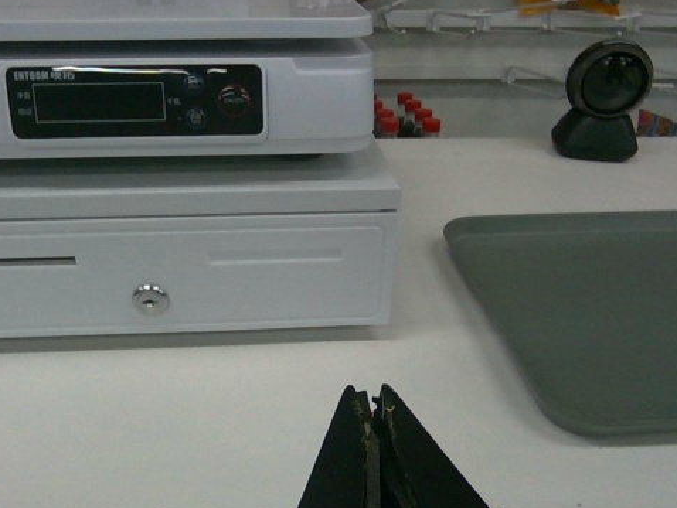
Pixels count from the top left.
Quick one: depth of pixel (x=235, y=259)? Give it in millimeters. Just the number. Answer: 349
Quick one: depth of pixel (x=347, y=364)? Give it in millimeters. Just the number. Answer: 370
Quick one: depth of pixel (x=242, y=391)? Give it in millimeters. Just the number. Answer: 344
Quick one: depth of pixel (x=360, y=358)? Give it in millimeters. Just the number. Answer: 375
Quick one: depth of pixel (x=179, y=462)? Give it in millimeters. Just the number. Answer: 295
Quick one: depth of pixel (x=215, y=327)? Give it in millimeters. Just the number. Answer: 371
